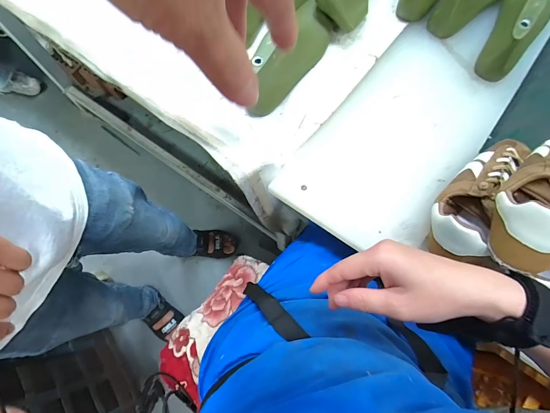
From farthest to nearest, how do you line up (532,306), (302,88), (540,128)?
1. (540,128)
2. (302,88)
3. (532,306)

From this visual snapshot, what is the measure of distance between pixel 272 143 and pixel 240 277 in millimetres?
275

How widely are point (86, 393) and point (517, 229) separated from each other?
96.4cm

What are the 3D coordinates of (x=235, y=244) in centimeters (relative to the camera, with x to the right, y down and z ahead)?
(-15.5, 15.2, 119.5)

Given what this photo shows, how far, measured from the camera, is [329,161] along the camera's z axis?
50.0 cm

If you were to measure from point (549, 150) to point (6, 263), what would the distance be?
1.912 feet

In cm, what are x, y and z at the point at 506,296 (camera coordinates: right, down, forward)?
(16.6, 6.5, 22.1)

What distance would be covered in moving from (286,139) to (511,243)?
0.340 m

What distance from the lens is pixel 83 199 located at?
0.479 metres

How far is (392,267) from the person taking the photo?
0.238 meters

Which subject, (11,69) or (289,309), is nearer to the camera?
(289,309)

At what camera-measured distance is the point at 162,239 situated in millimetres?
723

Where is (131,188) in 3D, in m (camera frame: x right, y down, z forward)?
(-0.291, -0.035, 0.621)

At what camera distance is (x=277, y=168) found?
1.660ft

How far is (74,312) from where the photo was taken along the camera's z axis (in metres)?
0.554

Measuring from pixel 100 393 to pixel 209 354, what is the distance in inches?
25.17

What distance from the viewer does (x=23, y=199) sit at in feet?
1.222

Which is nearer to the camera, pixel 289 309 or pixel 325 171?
pixel 289 309

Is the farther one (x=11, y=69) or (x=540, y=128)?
(x=11, y=69)

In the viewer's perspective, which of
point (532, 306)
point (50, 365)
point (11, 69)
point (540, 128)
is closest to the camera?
point (532, 306)

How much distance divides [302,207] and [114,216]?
330 millimetres

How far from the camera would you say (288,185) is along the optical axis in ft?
1.617

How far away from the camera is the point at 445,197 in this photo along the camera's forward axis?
43.3 centimetres
